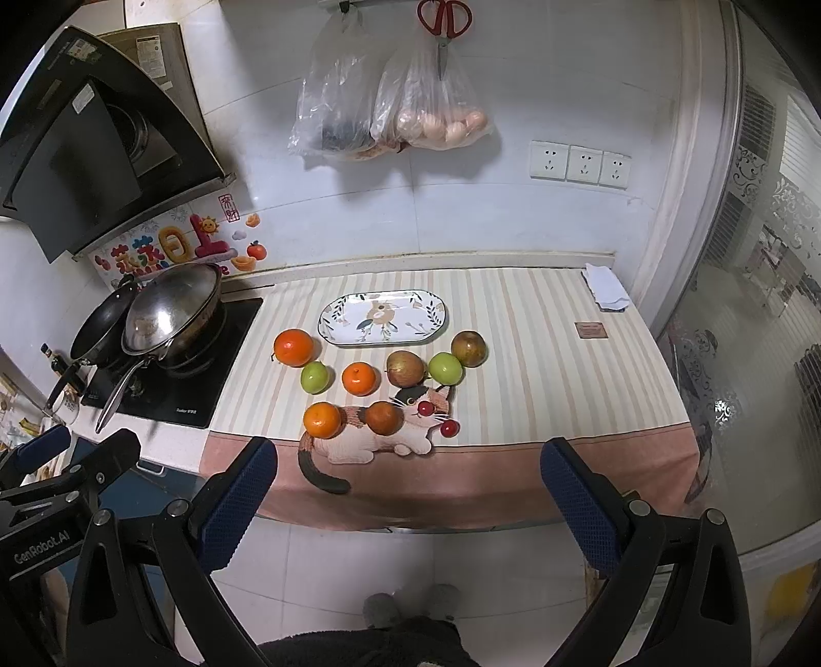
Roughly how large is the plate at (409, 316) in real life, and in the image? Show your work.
Real size ~ 27.9 cm
Edges: (318, 322), (445, 314)
Size in pixels = sqrt((445 - 318)**2 + (322 - 314)**2) = 127 px
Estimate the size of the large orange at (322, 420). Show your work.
Real size ~ 6.3 cm
Edges: (322, 401), (322, 438)
Size in pixels = 438 - 401 = 37 px
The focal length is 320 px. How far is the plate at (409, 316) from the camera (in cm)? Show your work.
Depth = focal length * real size / size in pixels = 320 * 27.9 / 127 = 70.3 cm
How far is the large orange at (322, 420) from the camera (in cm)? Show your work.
Depth = focal length * real size / size in pixels = 320 * 6.3 / 37 = 54.5 cm
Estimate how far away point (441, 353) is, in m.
0.570
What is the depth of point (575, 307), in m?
0.670
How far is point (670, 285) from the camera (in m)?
0.608
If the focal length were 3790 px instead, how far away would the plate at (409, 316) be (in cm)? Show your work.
Depth = focal length * real size / size in pixels = 3790 * 27.9 / 127 = 832.6 cm
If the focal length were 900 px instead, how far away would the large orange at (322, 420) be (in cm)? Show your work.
Depth = focal length * real size / size in pixels = 900 * 6.3 / 37 = 153.2 cm
